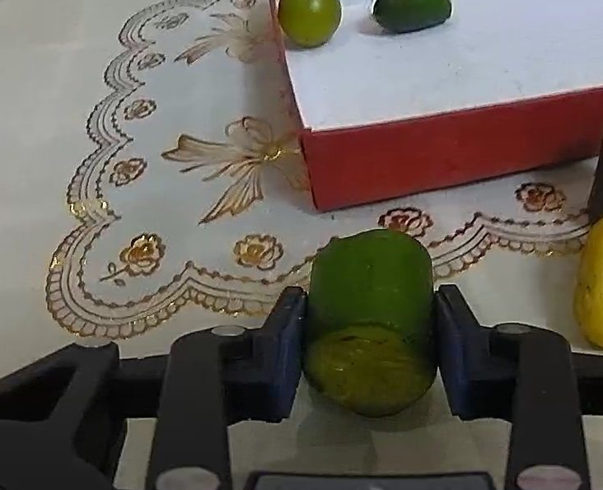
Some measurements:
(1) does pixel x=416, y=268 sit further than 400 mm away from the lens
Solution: No.
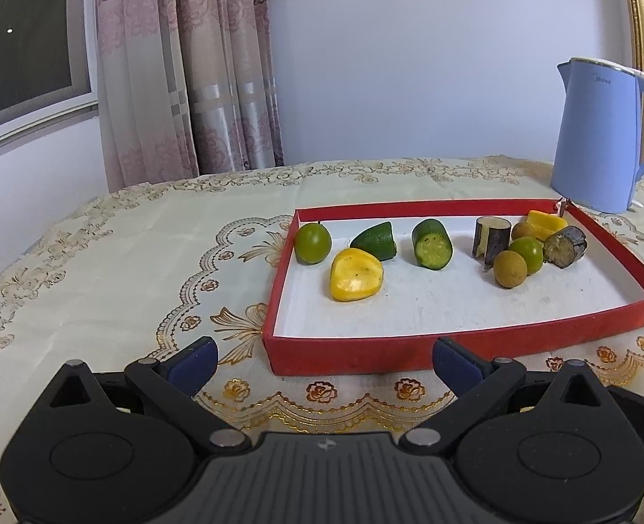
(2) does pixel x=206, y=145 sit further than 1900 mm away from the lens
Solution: No.
